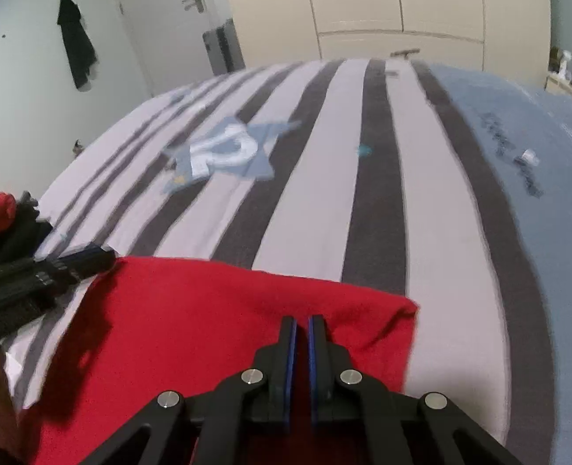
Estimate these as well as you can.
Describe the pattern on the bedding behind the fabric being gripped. Dark and light stripes
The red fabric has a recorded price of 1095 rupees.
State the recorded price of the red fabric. 1095 rupees
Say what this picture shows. Black gripper fingers are in front of a piece of red fabric held up beside a bed with striped bedding, with a pale wall and cabinet-like panels in the background.
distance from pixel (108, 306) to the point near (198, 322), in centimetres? roughly 8.4 centimeters
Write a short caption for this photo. Gripper holding red fabric by a bed
